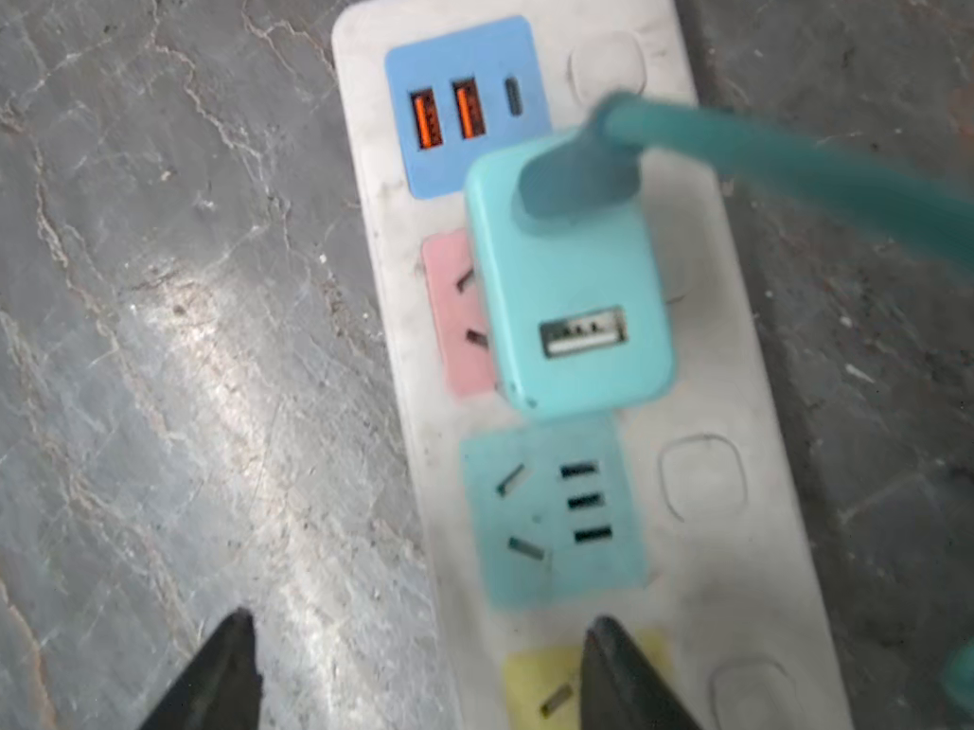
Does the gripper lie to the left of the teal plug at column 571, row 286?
yes
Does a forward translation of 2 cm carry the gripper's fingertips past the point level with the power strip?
no
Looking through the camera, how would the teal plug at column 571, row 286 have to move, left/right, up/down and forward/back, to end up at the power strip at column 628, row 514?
right: 2.1 cm; down: 4.5 cm; forward: 3.8 cm
